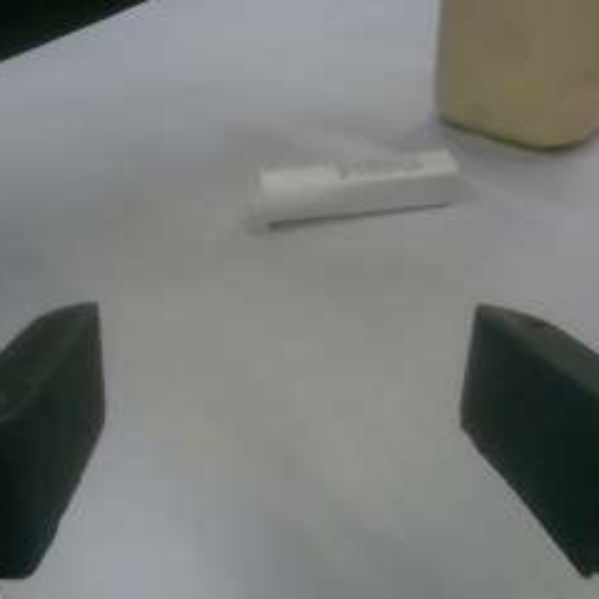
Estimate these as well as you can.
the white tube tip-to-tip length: 92 mm
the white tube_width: 23 mm
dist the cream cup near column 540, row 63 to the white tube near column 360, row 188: 96 mm
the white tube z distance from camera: 245 mm
